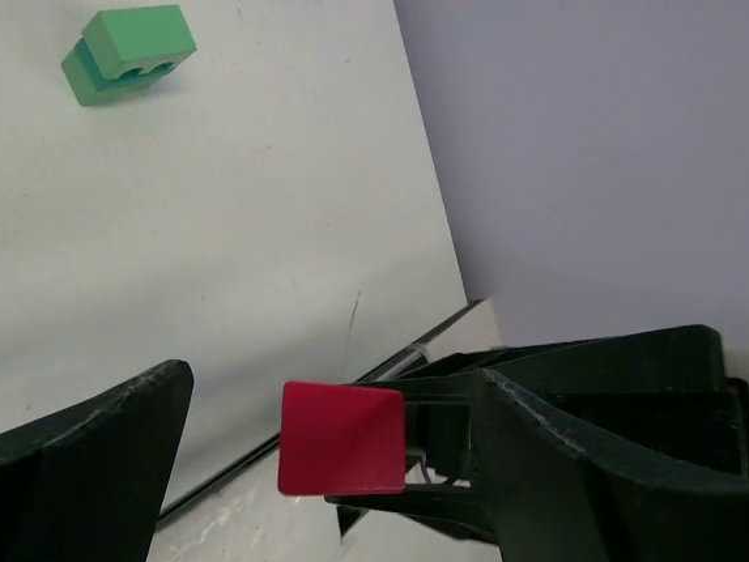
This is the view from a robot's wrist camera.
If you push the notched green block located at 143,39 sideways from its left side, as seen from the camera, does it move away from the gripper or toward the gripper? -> Toward the gripper
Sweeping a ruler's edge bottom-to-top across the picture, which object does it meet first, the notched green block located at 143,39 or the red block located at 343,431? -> The red block
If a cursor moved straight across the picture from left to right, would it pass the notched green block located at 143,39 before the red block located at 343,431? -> Yes
